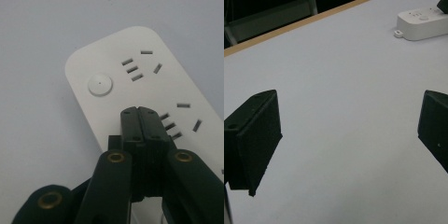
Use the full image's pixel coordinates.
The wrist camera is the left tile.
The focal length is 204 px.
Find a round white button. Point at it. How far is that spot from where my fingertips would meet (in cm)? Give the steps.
Where the fingertips would meet: at (130, 123), depth ≈ 11.2 cm
Round white button: at (101, 84), depth ≈ 12.1 cm
Ahead = object depth - fingertip depth = 12.1 - 11.2 = 0.9 cm
Right of the fingertips ≈ -1.7 cm
Down from the fingertips ≈ -2.3 cm
Distance = √(ahead² + right² + down²) = √(0.9² + (-1.7)² + (-2.3)²) = 3.0 cm
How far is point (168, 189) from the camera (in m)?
0.07
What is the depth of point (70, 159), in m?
0.14
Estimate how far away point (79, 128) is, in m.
0.15
